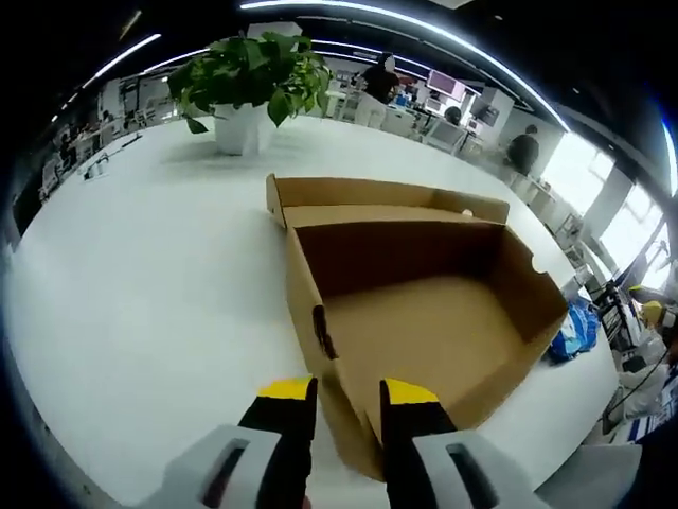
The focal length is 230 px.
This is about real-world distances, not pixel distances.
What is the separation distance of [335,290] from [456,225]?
14.0cm

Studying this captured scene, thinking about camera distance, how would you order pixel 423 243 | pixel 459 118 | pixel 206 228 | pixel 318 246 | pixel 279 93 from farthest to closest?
pixel 459 118 → pixel 279 93 → pixel 206 228 → pixel 423 243 → pixel 318 246

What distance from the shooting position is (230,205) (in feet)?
0.932

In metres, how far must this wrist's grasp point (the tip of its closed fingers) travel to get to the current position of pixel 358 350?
0.054

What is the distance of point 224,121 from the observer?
317 millimetres

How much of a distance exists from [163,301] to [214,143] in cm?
50.0

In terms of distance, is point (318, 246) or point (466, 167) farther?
point (466, 167)

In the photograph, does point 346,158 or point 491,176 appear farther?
point 491,176

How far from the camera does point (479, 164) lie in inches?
91.78

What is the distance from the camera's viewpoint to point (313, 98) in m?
0.367

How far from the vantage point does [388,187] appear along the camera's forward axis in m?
0.314

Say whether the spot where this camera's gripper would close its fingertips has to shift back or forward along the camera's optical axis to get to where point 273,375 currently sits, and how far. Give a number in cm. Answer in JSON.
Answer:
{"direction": "forward", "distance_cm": 3.6}

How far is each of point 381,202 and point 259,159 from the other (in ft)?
0.942

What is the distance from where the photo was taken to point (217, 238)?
23.9 cm

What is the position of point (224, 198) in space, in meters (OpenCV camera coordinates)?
(-0.193, -0.120, 0.291)

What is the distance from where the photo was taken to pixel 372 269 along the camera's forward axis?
0.203m

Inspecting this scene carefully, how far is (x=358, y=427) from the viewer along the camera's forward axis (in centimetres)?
8.3

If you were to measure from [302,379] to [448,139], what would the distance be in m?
2.825

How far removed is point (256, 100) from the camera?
29.5 centimetres

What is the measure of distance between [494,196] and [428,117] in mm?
2624

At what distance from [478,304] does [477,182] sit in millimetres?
666

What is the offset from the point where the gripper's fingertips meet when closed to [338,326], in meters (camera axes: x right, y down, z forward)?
(-0.007, -0.008, 0.065)

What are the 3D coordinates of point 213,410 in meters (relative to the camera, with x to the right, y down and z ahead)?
(-0.106, 0.105, 0.126)

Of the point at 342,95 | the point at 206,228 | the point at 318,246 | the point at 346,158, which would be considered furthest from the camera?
the point at 342,95

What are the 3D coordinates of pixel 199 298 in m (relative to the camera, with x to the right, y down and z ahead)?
(-0.148, 0.022, 0.185)

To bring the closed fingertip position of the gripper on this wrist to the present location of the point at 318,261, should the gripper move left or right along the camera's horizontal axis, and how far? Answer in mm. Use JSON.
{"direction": "left", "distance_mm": 21}

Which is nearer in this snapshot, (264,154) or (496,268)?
(496,268)
